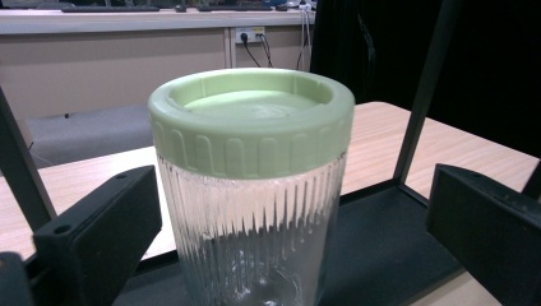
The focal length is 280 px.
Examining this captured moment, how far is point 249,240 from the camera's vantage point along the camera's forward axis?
9.7cm

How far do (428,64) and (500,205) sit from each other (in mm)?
206

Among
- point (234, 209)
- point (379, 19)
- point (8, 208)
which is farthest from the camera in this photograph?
point (379, 19)

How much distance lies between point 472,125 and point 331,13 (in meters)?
0.77

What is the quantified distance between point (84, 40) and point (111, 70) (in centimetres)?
15.1

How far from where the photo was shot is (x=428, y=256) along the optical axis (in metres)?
0.21

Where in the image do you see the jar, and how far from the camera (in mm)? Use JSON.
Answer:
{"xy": [255, 223], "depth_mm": 94}

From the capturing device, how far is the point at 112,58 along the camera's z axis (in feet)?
4.04

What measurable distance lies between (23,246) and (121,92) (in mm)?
1234

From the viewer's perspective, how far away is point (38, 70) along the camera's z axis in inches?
44.50

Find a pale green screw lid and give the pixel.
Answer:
[251, 117]

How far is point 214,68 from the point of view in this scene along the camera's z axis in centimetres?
147.1

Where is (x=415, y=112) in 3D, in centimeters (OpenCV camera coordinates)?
(13.1, -3.7, 25.0)

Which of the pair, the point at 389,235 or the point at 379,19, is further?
the point at 379,19

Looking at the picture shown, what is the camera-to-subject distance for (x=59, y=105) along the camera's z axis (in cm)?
120.8

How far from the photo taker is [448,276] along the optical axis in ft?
0.65

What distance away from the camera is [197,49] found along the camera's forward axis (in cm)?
138.8

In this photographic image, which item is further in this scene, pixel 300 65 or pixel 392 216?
pixel 300 65

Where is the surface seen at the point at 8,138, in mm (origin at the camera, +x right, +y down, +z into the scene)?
(-113, -6, 119)
